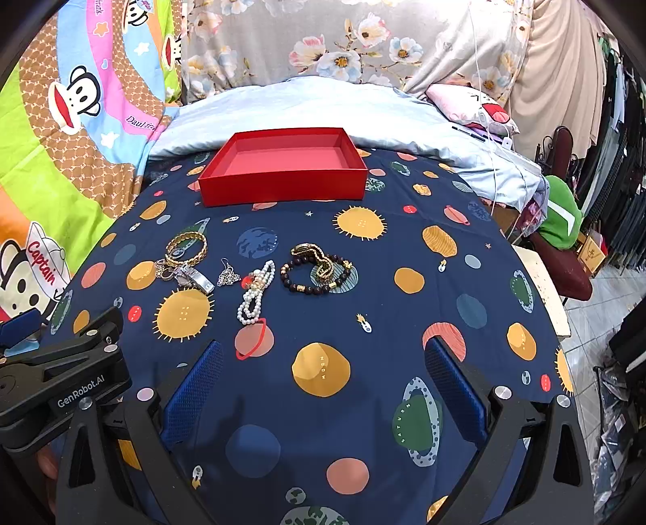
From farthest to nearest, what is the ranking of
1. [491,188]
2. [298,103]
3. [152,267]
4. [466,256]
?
[298,103] > [491,188] > [466,256] > [152,267]

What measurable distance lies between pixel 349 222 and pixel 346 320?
0.477 ft

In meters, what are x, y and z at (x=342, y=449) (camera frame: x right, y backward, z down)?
(0.013, -0.146, 0.127)

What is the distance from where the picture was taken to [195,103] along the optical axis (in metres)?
0.794

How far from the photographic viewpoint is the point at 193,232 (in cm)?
29.0

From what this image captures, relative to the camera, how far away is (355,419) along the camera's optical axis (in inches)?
6.39

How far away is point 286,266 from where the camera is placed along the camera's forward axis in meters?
0.261

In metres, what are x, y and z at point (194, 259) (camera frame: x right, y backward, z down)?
(-0.148, -0.260, -0.014)

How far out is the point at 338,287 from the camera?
0.816 ft

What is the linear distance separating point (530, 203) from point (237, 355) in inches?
37.42

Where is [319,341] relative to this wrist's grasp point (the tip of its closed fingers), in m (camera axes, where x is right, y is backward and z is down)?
(-0.006, -0.078, 0.023)

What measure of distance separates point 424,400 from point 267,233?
0.819 ft

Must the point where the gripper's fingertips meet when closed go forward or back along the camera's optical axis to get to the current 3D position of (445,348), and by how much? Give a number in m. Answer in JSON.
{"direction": "back", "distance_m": 0.035}

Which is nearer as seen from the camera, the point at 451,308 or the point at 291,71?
the point at 451,308

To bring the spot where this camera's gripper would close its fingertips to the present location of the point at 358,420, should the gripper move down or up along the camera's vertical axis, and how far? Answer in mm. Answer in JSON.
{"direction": "down", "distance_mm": 74}

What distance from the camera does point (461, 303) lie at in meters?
0.237

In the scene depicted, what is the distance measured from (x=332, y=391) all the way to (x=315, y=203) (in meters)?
0.252

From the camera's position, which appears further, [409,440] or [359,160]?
[359,160]

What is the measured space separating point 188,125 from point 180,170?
25.5cm

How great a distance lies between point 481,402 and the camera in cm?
6.1

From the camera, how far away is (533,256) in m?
0.698

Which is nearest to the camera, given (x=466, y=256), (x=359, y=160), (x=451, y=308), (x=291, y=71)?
(x=451, y=308)

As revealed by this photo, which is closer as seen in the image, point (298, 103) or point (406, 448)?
point (406, 448)

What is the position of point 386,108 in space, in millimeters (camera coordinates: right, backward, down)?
(242, -809, -643)

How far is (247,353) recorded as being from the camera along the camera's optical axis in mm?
197

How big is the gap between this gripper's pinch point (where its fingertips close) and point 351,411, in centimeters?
8.1

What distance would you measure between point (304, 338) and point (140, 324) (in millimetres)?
172
